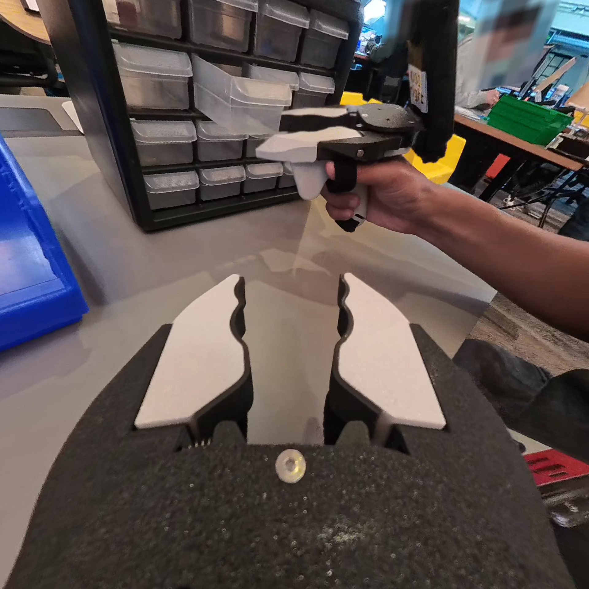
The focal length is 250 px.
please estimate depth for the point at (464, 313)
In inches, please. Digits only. 12
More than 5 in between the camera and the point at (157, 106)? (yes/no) yes
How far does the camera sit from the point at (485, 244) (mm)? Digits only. 264
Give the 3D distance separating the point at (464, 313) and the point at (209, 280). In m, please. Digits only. 0.30
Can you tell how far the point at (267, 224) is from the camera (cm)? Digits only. 33
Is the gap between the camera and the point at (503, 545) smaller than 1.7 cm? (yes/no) no
